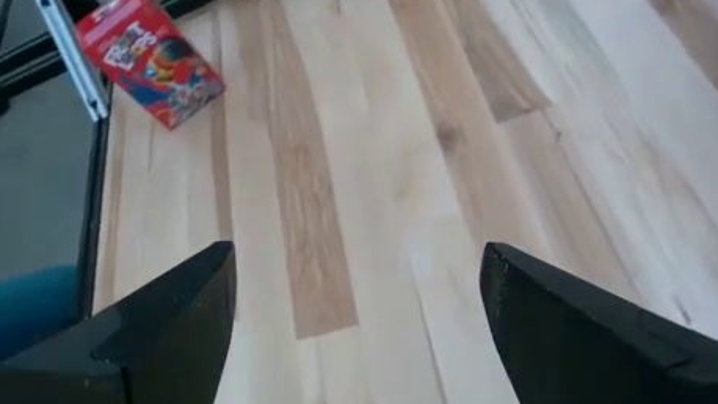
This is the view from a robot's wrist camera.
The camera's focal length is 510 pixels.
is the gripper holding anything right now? no, the jaws are apart with nothing between them but the tabletop below.
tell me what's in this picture a pair of dark gripper jaws over a light wood surface, with a small red cereal-style box near the upper left and a metal frame along the left edge.
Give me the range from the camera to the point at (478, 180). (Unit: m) approximately 0.365 meters
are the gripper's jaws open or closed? they're open, with a wide gap between them.
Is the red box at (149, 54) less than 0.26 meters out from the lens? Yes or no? no
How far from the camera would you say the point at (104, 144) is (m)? approximately 0.511 meters
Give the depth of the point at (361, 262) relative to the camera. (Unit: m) approximately 0.365 meters
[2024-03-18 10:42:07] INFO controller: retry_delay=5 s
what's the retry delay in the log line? 5 s
